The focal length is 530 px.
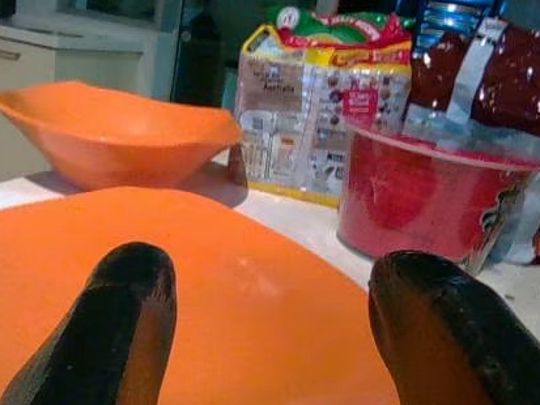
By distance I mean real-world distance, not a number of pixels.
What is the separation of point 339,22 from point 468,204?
0.920 ft

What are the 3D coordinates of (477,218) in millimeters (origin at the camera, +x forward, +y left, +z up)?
(347, -131, -11)

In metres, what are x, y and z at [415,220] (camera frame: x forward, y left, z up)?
(0.350, -0.093, -0.012)

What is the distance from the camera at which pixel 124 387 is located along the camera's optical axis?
0.200ft

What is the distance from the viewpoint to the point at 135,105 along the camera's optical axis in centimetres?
48.4

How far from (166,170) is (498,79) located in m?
0.257

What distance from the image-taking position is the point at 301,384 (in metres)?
0.202

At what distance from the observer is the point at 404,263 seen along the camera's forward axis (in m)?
0.094

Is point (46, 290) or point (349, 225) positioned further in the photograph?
point (349, 225)

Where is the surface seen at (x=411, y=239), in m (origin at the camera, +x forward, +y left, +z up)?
(0.355, -0.092, -0.025)

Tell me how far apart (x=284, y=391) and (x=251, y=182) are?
0.999 ft

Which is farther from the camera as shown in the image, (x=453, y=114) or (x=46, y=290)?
(x=453, y=114)

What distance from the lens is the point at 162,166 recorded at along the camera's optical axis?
36.0 cm

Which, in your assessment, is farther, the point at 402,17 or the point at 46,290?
the point at 402,17

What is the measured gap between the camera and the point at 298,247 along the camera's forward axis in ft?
1.062

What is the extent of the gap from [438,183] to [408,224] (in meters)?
0.033

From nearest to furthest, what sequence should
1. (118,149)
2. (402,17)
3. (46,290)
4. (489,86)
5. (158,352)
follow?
(158,352)
(46,290)
(118,149)
(489,86)
(402,17)

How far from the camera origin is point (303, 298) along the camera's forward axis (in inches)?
10.75

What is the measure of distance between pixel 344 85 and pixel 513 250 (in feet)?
0.609

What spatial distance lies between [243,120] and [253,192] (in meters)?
0.065

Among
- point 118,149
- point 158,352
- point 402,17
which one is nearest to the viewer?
point 158,352

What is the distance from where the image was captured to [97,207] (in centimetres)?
32.6

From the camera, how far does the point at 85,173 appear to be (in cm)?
35.7
